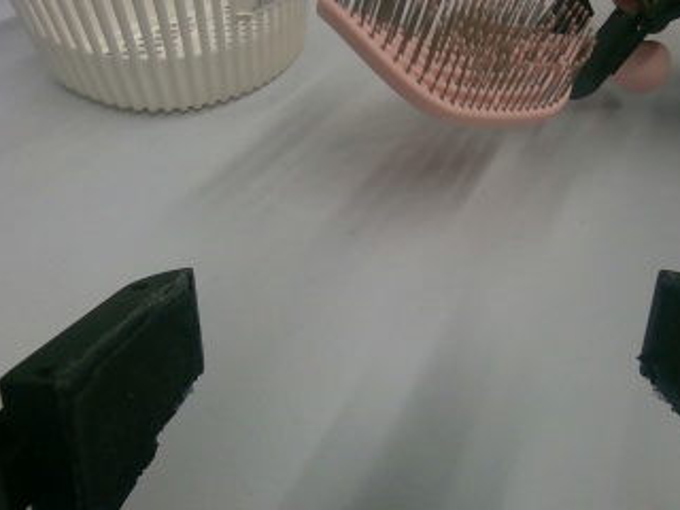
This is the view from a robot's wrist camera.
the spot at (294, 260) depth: 19.2 centimeters.
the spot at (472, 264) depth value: 19.7 centimeters.
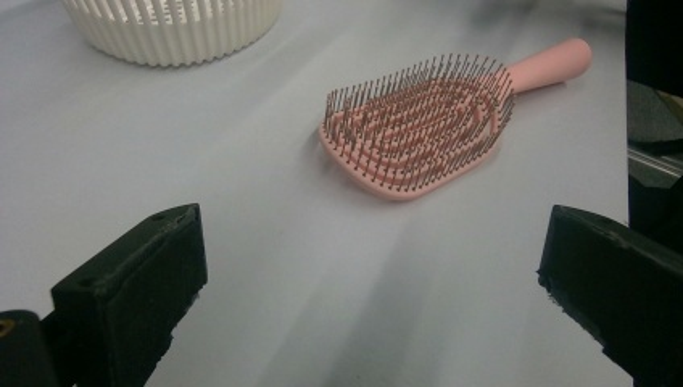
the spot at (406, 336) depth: 14.8 centimeters.
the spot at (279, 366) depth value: 13.5 centimeters.
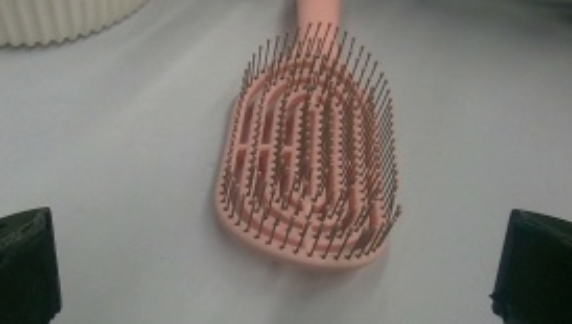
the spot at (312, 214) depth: 17.9 centimeters.
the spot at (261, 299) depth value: 16.4 centimeters.
